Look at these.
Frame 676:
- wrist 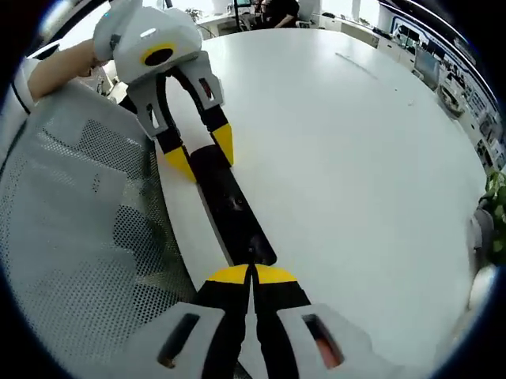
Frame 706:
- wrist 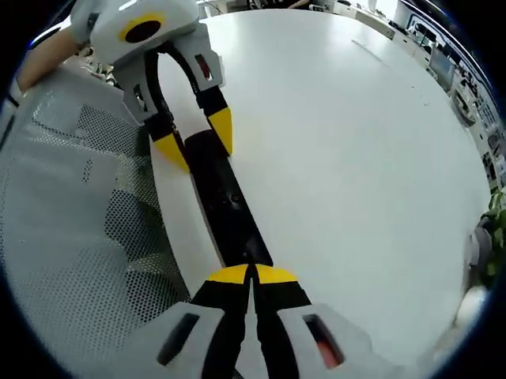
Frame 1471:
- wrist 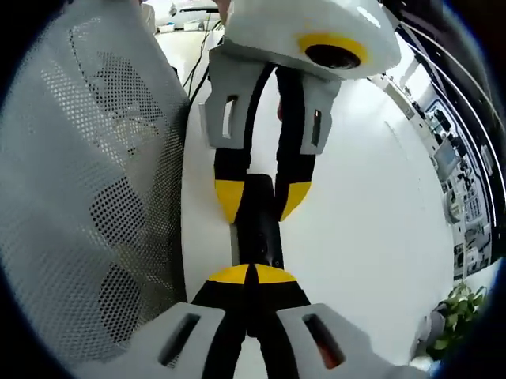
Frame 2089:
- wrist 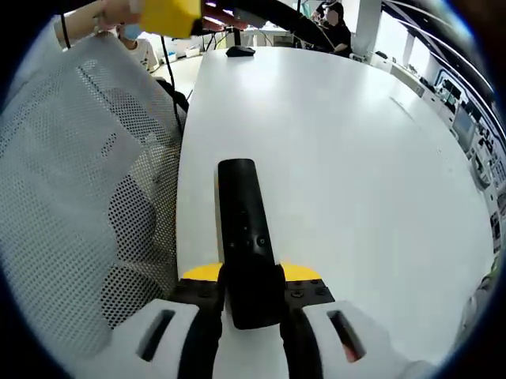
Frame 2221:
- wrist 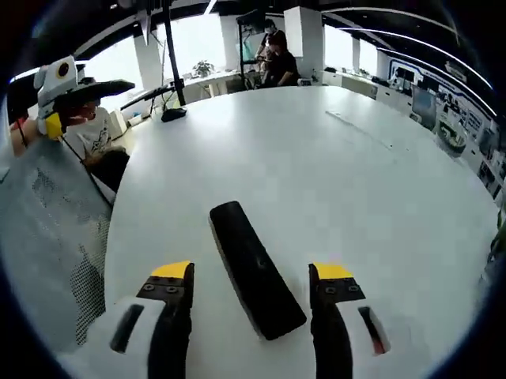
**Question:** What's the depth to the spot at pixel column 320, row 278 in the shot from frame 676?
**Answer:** 13.2 cm

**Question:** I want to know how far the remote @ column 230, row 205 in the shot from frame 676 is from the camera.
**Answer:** 16.1 cm

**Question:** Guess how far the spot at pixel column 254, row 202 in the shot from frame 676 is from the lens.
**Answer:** 17.2 cm

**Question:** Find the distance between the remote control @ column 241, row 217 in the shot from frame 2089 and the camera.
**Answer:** 13.2 cm

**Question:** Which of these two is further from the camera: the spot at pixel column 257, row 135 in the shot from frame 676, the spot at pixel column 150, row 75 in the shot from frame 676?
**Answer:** the spot at pixel column 257, row 135 in the shot from frame 676

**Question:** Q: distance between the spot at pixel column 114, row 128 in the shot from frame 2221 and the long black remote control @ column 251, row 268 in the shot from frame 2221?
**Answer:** 458.3 cm

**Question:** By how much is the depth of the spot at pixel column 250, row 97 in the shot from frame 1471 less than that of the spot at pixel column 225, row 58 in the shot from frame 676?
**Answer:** 26.5 cm

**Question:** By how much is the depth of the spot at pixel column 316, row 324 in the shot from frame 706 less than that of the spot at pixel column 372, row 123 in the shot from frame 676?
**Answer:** 16.5 cm

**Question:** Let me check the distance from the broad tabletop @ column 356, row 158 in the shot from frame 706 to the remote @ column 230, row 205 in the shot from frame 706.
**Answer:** 14.6 cm

